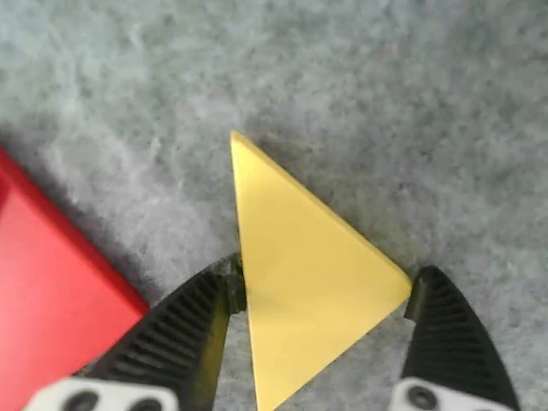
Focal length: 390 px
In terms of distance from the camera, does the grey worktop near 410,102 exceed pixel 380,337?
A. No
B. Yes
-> A.
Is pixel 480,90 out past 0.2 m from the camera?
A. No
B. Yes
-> A.
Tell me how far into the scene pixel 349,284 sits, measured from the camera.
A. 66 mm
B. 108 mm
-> B.
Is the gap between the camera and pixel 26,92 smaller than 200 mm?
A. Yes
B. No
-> A.
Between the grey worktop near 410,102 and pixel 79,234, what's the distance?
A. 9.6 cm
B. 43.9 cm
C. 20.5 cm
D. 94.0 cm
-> A.
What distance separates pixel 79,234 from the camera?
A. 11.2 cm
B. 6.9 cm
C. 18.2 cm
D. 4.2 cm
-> A.
